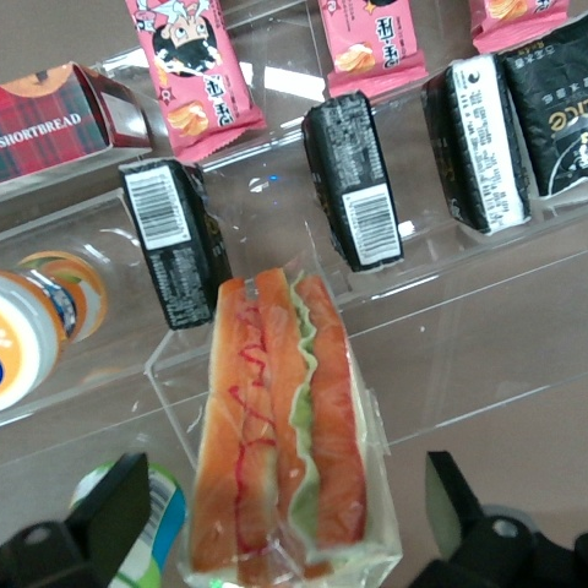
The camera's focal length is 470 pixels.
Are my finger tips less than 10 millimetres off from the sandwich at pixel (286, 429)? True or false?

false

